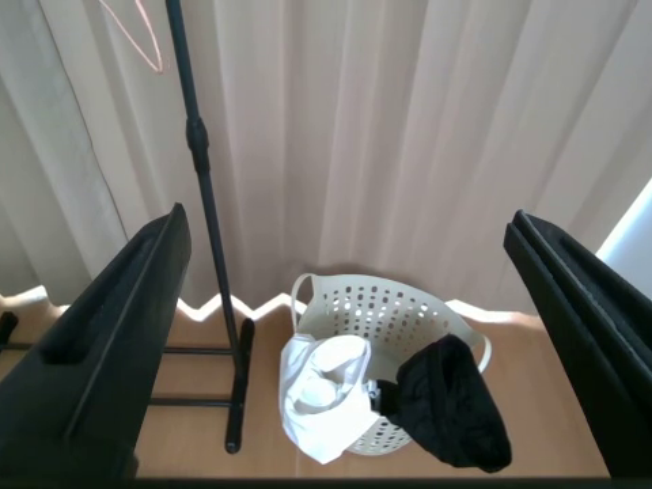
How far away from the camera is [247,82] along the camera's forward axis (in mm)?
904

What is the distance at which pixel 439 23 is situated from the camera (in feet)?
2.671

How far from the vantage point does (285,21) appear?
862 millimetres

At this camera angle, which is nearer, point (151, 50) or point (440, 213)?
point (151, 50)

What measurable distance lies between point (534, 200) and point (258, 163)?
0.709 meters

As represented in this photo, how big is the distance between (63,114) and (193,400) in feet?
2.601

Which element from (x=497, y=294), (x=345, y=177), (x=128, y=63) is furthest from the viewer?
(x=497, y=294)

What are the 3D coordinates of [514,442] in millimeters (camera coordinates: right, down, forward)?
(516, 543, 1210)

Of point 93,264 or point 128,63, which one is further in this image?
point 93,264

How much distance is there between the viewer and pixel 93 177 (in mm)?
1044

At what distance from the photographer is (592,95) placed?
0.928 meters

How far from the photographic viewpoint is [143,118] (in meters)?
0.928

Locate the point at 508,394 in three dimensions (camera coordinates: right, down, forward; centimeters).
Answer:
(54.5, 44.8, 131.8)

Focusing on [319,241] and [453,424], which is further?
[319,241]

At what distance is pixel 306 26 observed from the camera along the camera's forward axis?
0.846 m

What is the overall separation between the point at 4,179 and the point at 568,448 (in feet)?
5.341

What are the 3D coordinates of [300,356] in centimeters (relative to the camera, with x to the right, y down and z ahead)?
(-5.5, 24.4, 95.9)

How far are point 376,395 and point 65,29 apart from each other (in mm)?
965

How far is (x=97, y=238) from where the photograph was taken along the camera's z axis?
3.742 ft

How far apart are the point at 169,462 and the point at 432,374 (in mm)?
719

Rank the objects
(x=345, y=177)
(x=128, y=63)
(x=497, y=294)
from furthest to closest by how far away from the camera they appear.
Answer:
(x=497, y=294) > (x=345, y=177) > (x=128, y=63)

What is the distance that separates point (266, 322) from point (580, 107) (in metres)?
1.041

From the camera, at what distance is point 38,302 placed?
1.422 metres
